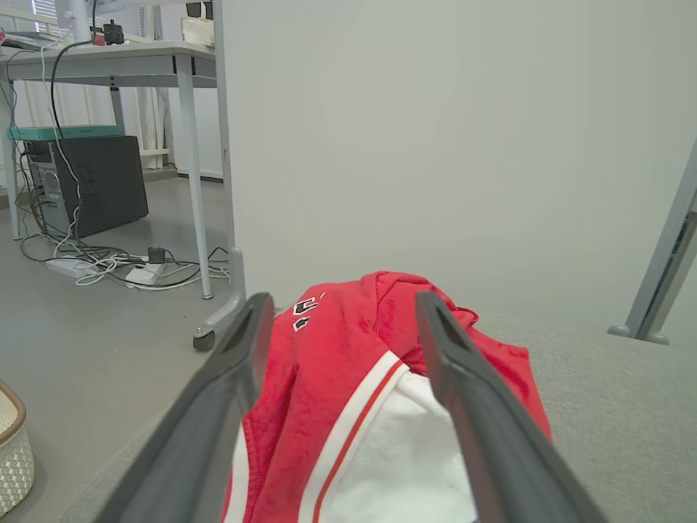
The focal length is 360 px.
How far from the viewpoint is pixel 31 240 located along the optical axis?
171.4 cm

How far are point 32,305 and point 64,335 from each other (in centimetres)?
28.1

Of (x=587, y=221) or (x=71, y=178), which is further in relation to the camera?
(x=71, y=178)

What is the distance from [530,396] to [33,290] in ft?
5.410

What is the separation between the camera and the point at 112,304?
1.214 meters

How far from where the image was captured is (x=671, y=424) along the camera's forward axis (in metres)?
0.278

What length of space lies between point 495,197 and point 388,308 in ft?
1.901

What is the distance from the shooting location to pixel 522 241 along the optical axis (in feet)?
2.427

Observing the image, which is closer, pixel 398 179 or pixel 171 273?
pixel 398 179

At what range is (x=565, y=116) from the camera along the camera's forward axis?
649mm

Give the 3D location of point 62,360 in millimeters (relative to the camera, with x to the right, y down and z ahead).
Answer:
(-770, 267, 927)

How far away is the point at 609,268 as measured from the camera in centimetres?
69.4

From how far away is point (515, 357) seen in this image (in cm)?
34.5

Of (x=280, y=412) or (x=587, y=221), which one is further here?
(x=587, y=221)

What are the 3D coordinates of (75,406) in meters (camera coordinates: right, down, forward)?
(-0.624, 0.331, 0.781)

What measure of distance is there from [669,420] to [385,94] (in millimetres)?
699

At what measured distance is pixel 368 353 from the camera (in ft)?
0.688

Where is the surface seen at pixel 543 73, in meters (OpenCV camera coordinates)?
(0.350, -0.340, 0.642)

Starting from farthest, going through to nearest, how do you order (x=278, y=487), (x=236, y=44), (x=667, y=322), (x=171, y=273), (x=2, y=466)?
1. (x=171, y=273)
2. (x=236, y=44)
3. (x=667, y=322)
4. (x=2, y=466)
5. (x=278, y=487)

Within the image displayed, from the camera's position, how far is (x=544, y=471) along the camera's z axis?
5.4cm

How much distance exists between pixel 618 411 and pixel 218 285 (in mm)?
1325

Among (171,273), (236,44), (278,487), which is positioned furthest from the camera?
(171,273)

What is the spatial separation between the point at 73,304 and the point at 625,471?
4.907ft
